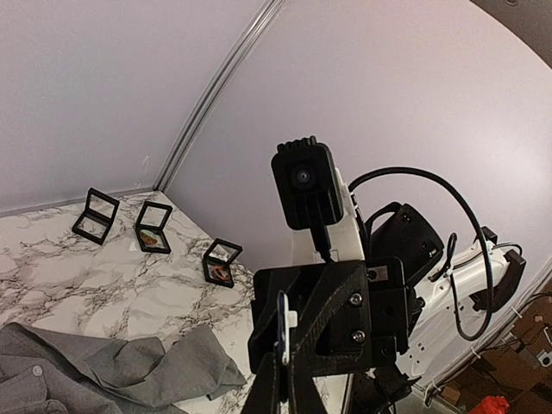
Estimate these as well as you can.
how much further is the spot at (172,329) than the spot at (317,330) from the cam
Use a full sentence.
With the spot at (317,330) set to zero depth, the spot at (172,329) sits at 0.329 m.

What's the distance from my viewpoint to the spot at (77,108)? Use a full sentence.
Relative to the camera, the spot at (77,108) sits at a depth of 0.423 m.

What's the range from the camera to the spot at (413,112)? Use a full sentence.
The spot at (413,112) has a depth from the camera of 0.608 m.

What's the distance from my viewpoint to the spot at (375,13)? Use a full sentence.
From where the picture was taken, the spot at (375,13) is about 0.590 m away.

